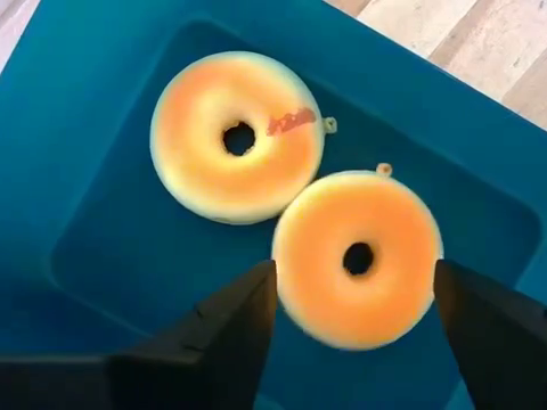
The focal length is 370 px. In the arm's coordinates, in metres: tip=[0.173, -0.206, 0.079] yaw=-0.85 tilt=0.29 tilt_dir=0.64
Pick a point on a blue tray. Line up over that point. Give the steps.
Blue tray: at (527, 216)
Where the gripper would land: (343, 240)
Offset right in the image ≈ 0.105 m
Offset up in the image ≈ 0.009 m
Image right, in the arm's axes = (cos(yaw), sin(yaw)) = (cos(-0.85), sin(-0.85)) = (0.660, -0.751)
Image up, in the arm's axes = (-sin(yaw), cos(yaw)) = (0.751, 0.660)
Move = offset right × image right + offset up × image up = 0.105 × (0.660, -0.751) + 0.009 × (0.751, 0.660) = (0.076, -0.073) m
Target = tip + move = (0.173, -0.206) + (0.076, -0.073) = (0.249, -0.279) m
Length of the move = √(0.076² + (-0.073)²) = 0.105 m
Lined up already (within 0.02 m)? 0.105 ≥ 0.02, so no
